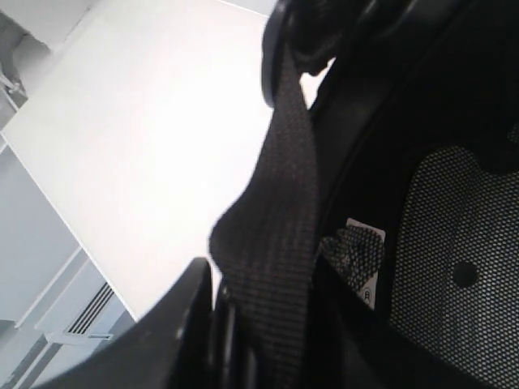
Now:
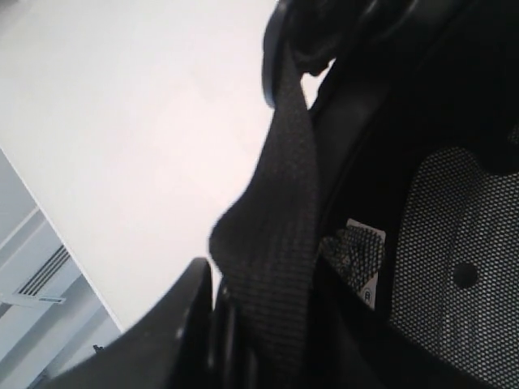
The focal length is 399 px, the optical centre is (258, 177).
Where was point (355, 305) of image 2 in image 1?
on the gripper
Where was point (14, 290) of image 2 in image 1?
[63, 329]
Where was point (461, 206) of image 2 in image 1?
moved
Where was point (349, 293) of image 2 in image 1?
on the gripper
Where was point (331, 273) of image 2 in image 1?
on the gripper
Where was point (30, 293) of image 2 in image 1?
[79, 332]
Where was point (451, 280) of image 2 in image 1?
moved
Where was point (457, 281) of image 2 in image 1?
moved
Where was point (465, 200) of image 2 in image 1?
moved
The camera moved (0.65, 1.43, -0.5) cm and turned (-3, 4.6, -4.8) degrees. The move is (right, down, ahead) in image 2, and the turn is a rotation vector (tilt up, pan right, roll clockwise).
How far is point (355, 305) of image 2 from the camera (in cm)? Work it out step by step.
Same point in image 1: it moves with the camera, so can't triangulate
Depth by eye ≈ 8.7 cm
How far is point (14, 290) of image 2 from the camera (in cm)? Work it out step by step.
Same point in image 1: (63, 329)
Lens distortion: small
Corrected for the turn = (63, 329) rotated by (3, -4.6, 4.8) degrees = (14, 293)
Shift in y = 293 − 290 = 3 px, too small to triangulate
Depth by eye ≈ 232.4 cm
